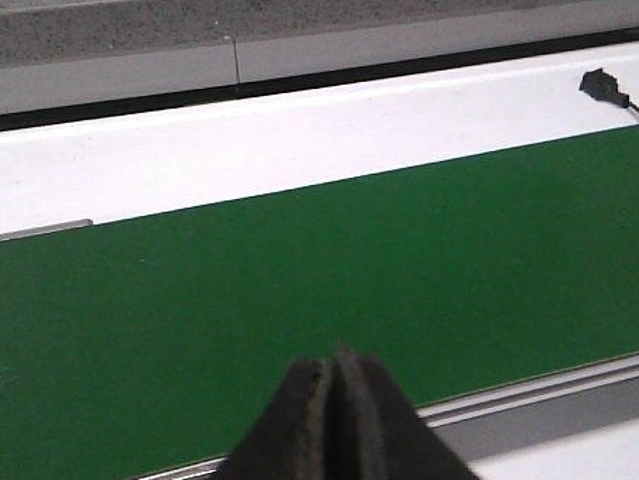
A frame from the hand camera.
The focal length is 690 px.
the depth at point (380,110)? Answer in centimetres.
55.5 cm

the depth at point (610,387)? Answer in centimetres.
33.5 cm

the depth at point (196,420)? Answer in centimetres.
30.0 cm

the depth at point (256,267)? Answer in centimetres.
35.7 cm

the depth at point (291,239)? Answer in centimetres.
37.0 cm

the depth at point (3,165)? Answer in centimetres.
51.0 cm

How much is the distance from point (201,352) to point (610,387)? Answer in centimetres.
19.7 cm

